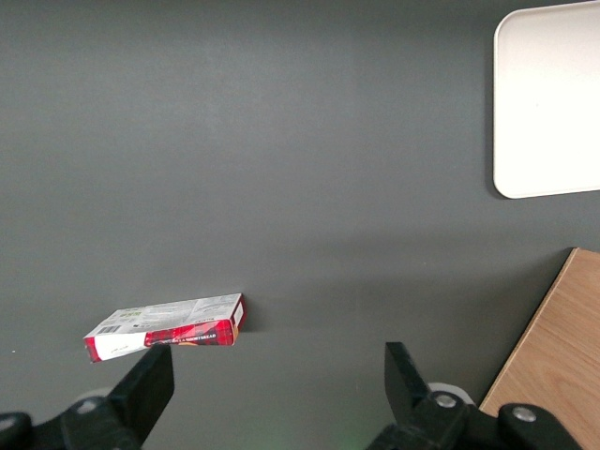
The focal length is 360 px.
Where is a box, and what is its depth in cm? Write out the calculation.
Position in the image: (169, 326)
Opposite edges: (83, 340), (244, 317)
Span in pixels = √((244 − 83)² + (340 − 317)²) = 163 px
Actual span ≈ 22.8 cm
Depth = focal length × actual span ÷ span in pixels = 360 × 22.8 ÷ 163 = 50.4 cm
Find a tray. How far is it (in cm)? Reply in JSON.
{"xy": [553, 103], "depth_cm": 53.5}
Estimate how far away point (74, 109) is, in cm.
54.1
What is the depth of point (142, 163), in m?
0.558
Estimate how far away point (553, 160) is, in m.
0.552
